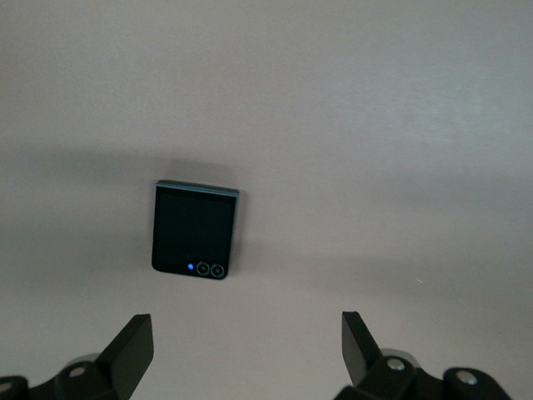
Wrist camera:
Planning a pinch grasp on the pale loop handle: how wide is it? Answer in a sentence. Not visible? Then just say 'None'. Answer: None
